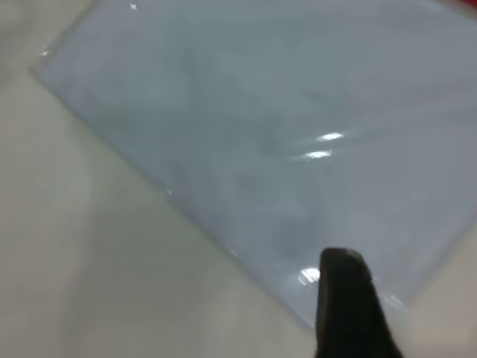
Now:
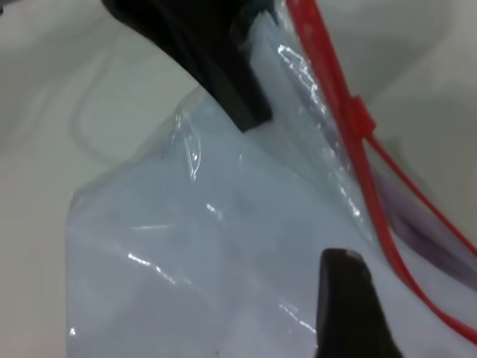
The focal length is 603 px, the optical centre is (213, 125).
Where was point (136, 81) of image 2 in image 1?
out of view
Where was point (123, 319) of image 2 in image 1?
[110, 90]
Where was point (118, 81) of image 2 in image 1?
out of view
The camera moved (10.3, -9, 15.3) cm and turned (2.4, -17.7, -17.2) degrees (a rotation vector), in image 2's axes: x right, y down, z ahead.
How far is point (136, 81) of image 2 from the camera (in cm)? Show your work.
In image 1: out of view, so can't triangulate
Depth by eye ≈ 32.8 cm
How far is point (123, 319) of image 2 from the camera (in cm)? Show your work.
In image 1: (110, 90)
Lens distortion: small
Without the rotation = (110, 90) rotated by (-2.4, 17.7, 17.2) degrees = (306, 114)
Parallax in y = 114 - 319 = -205 px
Pixels from centre = 114 - 125 = -11 px
Depth = (focal length * move down - pixels from centre * move ahead) / parallax = (603 * (-9) - (-11) * 15.3) / (-205) = (-5427 - (-168.3)) / (-205) = -5258.7 / (-205) = 25.7 cm
